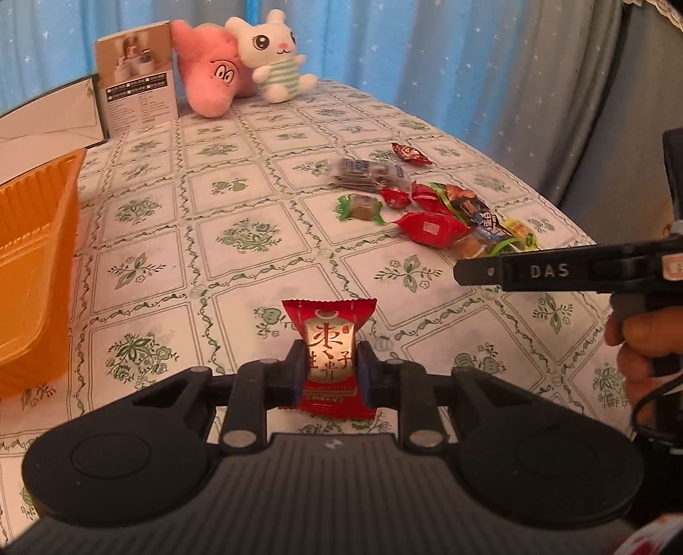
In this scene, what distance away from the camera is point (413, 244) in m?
0.265

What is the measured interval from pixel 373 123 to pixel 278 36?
236 millimetres

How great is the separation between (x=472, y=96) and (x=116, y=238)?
1048mm

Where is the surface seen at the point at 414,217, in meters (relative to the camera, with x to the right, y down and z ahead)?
(0.068, -0.044, 0.259)

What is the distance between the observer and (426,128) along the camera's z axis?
1.525ft

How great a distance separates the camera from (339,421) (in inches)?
6.17

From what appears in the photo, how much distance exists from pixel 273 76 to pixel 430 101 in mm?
541

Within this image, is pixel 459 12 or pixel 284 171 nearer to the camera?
pixel 284 171

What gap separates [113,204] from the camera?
28.4 centimetres

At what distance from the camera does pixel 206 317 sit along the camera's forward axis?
7.90 inches

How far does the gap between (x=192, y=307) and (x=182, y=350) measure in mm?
34

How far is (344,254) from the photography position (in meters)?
0.252

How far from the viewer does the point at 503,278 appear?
0.153 metres

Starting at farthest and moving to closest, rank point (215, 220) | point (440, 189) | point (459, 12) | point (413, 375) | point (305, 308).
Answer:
point (459, 12) > point (440, 189) > point (215, 220) > point (305, 308) > point (413, 375)

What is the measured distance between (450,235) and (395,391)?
0.190m

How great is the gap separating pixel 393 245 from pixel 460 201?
0.296 feet

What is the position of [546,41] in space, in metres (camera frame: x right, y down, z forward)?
(0.707, -0.758, 0.664)

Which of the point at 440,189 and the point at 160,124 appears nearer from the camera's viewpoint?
the point at 440,189

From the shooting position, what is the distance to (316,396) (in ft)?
0.461

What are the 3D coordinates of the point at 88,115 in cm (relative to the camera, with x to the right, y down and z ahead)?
(-39.9, -25.1, 35.7)

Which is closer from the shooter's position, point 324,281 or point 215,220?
point 324,281

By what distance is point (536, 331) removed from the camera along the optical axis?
208 mm

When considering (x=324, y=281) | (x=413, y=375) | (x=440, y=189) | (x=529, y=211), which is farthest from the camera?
(x=529, y=211)
